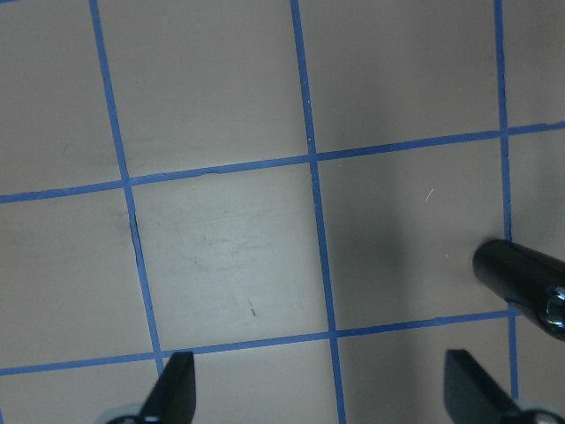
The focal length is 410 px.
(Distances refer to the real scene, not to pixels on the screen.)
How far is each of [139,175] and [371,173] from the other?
29.7cm

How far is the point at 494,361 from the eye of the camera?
557 millimetres

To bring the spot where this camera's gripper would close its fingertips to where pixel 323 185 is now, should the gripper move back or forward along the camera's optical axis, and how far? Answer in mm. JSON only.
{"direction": "forward", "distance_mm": 362}

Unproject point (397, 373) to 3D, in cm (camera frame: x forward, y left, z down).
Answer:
(56.1, -15.3, 22.3)

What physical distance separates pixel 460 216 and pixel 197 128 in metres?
0.355

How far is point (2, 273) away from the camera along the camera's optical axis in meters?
0.543

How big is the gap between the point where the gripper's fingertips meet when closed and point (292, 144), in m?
0.382

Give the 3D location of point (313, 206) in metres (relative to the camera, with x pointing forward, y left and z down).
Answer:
(0.527, -0.035, -0.006)

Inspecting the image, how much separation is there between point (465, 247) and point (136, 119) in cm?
45.3

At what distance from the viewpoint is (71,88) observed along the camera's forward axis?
507mm

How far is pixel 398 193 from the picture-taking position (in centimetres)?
52.4

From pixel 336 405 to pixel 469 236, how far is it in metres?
0.294

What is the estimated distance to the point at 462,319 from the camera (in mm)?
549

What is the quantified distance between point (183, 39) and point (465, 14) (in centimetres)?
34.3

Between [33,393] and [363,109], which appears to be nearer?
[363,109]

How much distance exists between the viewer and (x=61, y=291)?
1.791ft

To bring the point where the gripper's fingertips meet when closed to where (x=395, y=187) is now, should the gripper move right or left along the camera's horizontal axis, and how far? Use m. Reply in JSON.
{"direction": "right", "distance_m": 0.128}

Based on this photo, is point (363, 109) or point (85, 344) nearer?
point (363, 109)

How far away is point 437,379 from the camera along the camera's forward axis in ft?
1.841

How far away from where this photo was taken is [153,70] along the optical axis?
0.503 m

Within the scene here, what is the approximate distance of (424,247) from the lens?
0.534 meters

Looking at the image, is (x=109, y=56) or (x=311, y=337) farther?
(x=311, y=337)

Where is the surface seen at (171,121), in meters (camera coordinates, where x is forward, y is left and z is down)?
(0.512, 0.144, -0.112)

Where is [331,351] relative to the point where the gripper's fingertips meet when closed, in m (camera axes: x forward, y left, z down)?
(0.396, -0.050, 0.132)

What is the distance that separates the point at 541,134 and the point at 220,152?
405 millimetres
